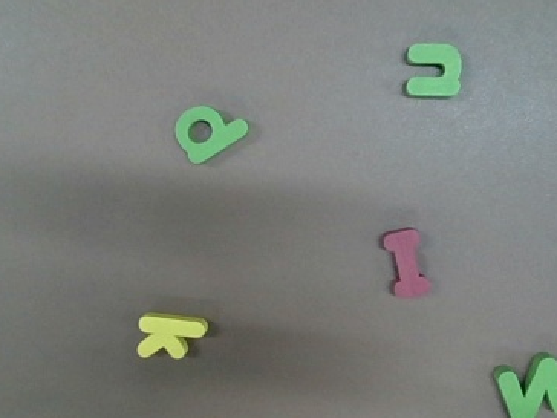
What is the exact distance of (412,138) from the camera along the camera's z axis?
0.920 feet

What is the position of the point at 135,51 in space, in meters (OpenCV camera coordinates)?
(-0.068, -0.075, 0.292)

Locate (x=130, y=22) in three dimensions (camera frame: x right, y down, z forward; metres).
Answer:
(-0.070, -0.089, 0.291)

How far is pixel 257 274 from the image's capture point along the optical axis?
295 mm

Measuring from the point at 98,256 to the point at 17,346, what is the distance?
0.068 meters

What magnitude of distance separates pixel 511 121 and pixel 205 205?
151 mm

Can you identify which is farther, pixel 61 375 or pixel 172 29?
pixel 61 375

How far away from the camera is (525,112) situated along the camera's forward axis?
0.896 feet

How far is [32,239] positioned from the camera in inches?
12.08

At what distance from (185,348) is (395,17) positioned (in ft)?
0.622

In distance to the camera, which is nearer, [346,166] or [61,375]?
[346,166]

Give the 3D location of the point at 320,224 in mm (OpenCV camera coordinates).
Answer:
(21, 8, 289)

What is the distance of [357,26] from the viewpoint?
279mm

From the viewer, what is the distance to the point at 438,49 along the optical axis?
0.883ft

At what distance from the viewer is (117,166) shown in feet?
0.979

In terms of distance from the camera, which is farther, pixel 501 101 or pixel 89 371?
pixel 89 371

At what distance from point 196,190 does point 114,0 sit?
0.098 metres

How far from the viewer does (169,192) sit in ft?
0.972

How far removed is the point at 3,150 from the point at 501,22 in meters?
0.248

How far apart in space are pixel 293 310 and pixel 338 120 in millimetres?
96

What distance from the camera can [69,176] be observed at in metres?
0.302
